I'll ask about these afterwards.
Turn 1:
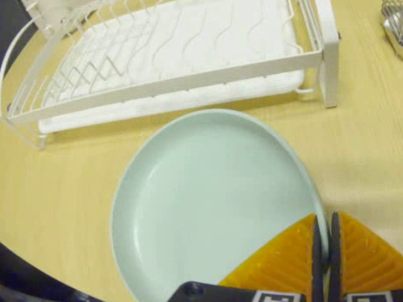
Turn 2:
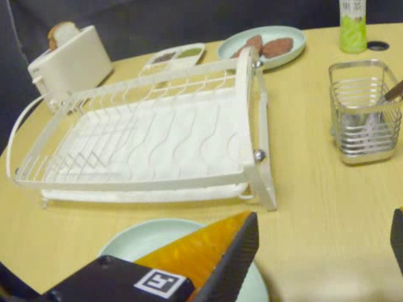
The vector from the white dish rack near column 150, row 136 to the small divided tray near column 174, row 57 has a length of 13.2 inches.
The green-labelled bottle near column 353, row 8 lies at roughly 15.8 inches from the camera.
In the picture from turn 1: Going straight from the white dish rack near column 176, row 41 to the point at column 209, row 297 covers 14.5 inches.
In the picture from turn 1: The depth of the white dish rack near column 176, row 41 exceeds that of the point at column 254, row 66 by 6.4 inches.
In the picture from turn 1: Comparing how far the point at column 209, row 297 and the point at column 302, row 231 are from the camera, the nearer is the point at column 209, row 297.
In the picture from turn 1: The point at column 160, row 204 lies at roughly 8.8 inches from the camera.
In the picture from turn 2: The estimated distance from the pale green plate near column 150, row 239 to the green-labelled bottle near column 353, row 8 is 21.8 inches.
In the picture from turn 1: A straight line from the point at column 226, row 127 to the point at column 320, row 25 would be 4.5 inches long.
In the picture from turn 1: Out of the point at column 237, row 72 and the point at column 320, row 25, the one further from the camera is the point at column 237, row 72.
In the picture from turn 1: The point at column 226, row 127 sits 8.1 inches from the camera.
